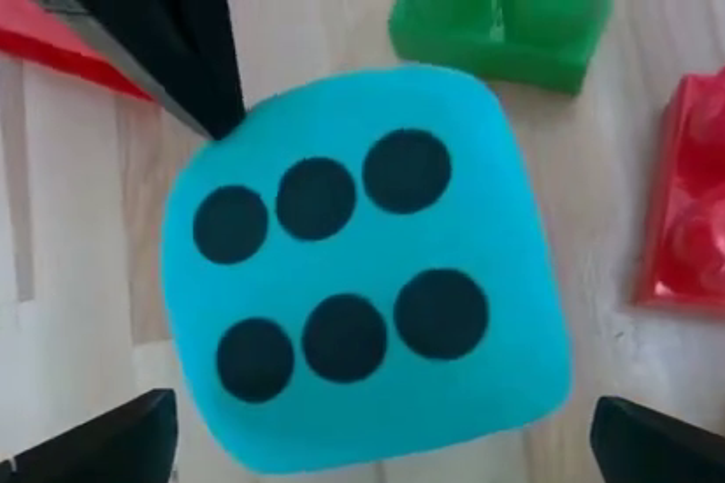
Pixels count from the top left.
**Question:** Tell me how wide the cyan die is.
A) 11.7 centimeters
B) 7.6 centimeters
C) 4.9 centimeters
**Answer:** B)

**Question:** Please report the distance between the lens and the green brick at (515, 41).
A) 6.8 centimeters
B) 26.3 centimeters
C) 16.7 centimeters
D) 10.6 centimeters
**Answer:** C)

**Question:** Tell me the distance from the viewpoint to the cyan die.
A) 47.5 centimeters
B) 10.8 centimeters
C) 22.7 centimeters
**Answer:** B)

